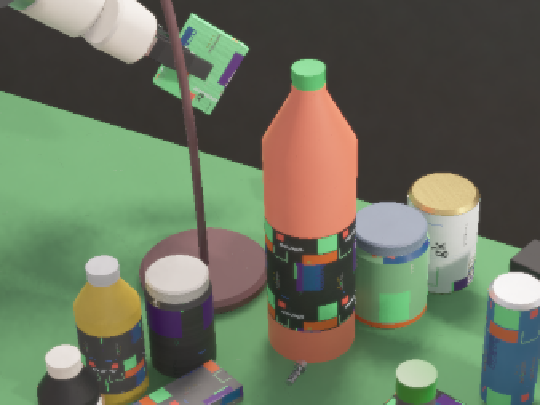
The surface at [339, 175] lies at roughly 1.21 m from the camera.
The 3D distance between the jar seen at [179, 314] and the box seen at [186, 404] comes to 0.08 m.
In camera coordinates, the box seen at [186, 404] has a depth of 1.26 m.
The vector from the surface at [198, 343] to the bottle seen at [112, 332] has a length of 0.10 m.
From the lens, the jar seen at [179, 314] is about 1.26 m away.
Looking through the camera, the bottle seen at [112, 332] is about 1.23 m away.
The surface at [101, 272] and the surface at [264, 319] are 0.23 m apart.
